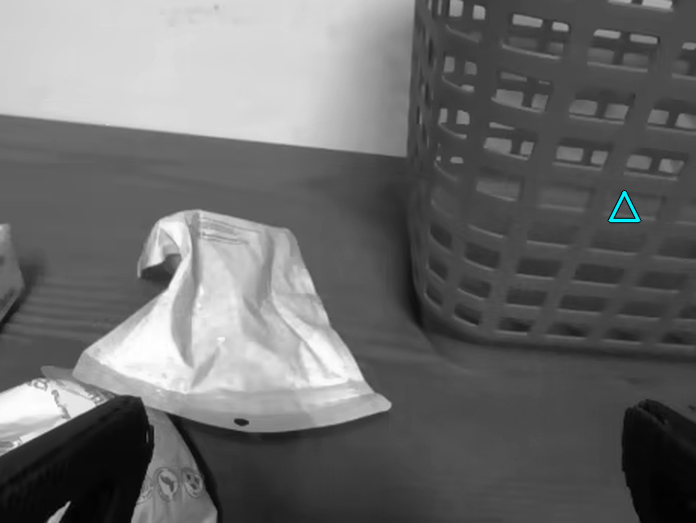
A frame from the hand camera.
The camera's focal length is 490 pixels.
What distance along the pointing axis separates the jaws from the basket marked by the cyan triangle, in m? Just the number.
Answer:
0.163
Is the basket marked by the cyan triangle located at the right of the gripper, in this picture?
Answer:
Yes
